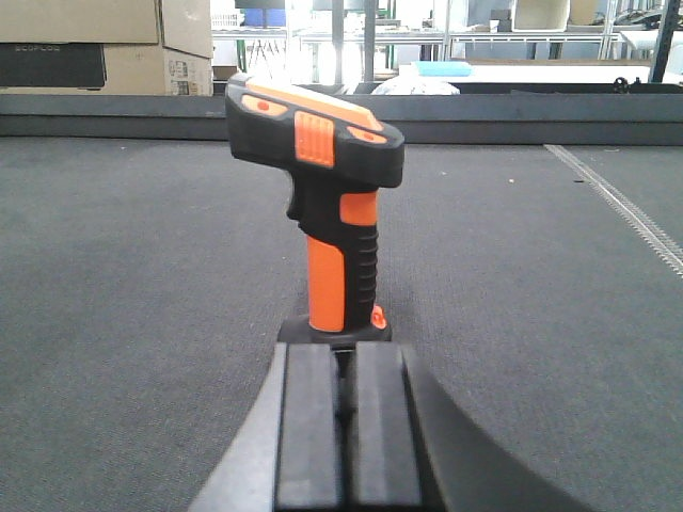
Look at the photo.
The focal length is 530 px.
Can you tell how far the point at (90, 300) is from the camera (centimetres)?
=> ~44.4 centimetres.
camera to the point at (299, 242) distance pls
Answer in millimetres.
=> ~547 millimetres.
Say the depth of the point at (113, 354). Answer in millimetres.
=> ~373 millimetres.
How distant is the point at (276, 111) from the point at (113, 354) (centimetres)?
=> ~22.0 centimetres.
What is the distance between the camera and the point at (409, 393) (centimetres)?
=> ~9.3 centimetres.
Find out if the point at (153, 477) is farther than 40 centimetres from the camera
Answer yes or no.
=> No.
